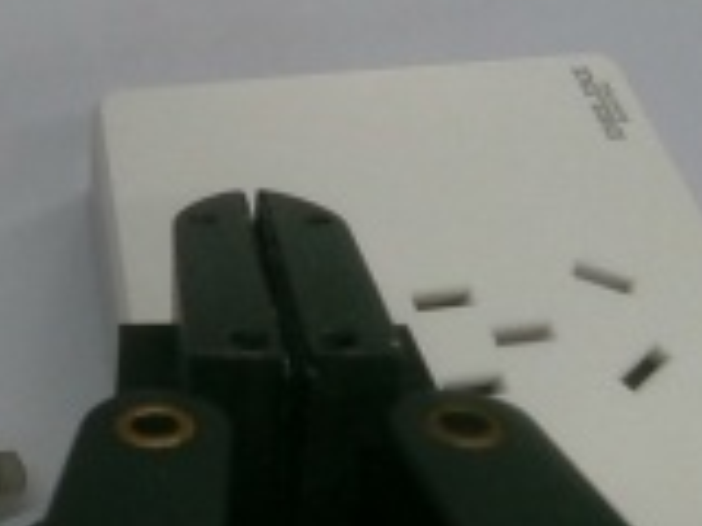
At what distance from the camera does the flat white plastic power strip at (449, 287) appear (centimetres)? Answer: The flat white plastic power strip at (449, 287) sits about 13.5 centimetres away.
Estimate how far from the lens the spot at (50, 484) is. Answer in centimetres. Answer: Close to 13.2 centimetres.
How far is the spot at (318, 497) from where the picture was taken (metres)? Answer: Its depth is about 0.081 metres.
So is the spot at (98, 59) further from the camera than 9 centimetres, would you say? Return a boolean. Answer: True
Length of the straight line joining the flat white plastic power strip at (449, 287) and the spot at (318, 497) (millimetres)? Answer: Estimated: 58 millimetres.
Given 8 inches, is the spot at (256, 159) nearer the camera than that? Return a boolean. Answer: True
